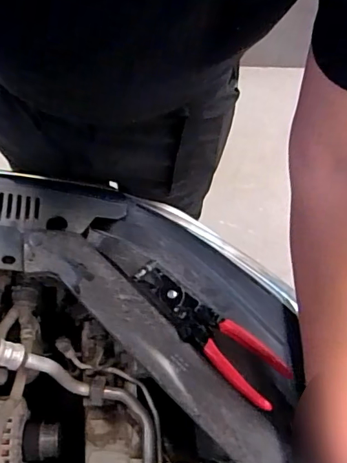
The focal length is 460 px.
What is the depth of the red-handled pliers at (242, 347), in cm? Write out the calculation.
Opposite edges: (131, 275), (297, 393)
True size across the line of sight: about 24.3 cm
Apparent size = sqrt((297 - 131)^2 + (393 - 275)^2) = 204 px
Depth = focal length * true size / apparent size = 460 * 24.3 / 204 = 54.8 cm
